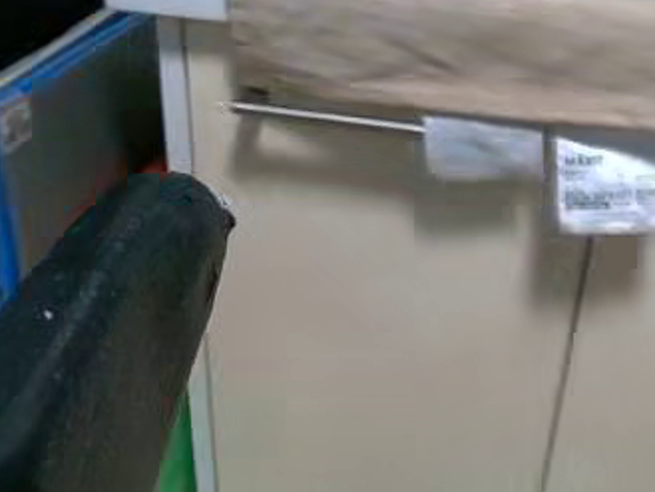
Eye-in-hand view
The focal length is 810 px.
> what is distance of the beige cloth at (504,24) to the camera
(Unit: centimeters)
47 cm.
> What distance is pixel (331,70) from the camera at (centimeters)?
51 cm.
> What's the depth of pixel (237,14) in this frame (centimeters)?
51 cm.
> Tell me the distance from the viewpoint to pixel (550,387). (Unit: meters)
0.61 m.
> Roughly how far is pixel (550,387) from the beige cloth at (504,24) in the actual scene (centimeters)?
29 cm.
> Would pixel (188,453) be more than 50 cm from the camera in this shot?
Yes.
